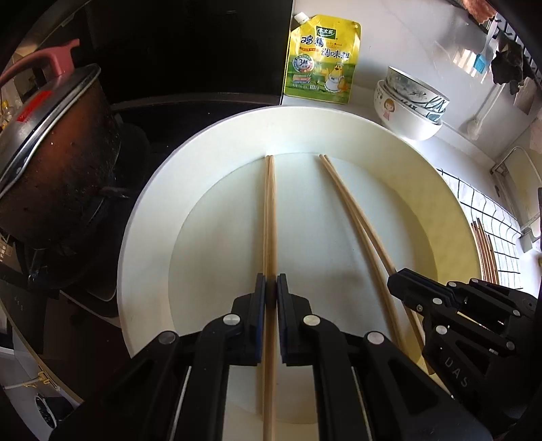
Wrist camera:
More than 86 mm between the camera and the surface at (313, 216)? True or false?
True

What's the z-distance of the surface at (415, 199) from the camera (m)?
0.191 m

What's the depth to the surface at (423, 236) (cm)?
18.6 cm

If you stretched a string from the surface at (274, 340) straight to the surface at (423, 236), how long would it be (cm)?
19.0 cm

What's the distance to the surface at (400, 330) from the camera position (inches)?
5.4 in

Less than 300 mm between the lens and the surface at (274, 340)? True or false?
True

